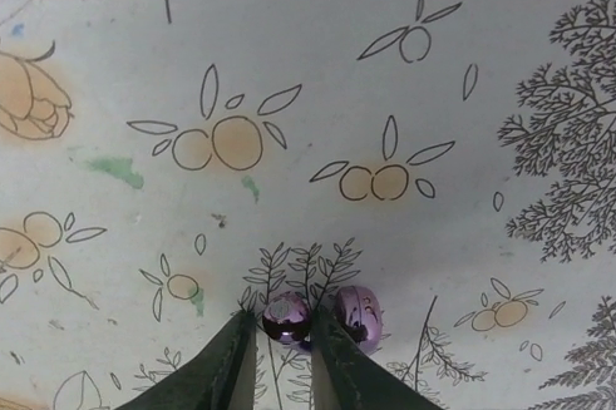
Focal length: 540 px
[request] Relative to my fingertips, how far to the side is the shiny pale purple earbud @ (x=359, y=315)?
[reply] 20 mm to the right
